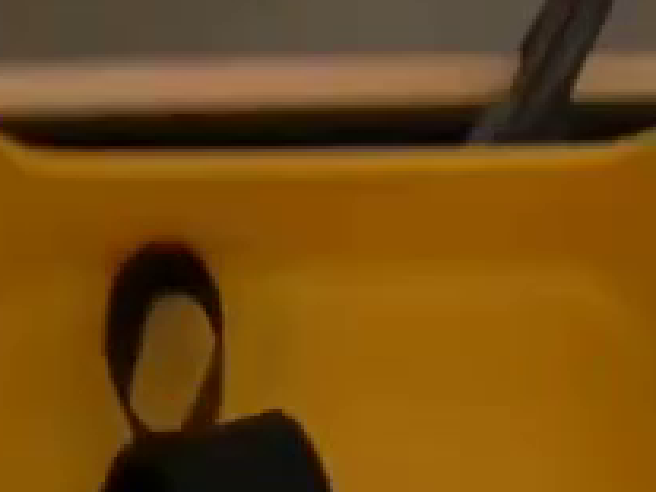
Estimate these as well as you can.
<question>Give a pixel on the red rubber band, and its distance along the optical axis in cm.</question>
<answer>no red rubber band in this image</answer>
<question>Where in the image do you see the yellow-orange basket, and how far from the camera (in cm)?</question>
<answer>(572, 433), 25.7 cm</answer>
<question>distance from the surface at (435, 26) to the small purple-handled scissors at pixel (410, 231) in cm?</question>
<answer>no small purple-handled scissors visible</answer>
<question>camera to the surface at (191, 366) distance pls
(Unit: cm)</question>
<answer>25.0</answer>
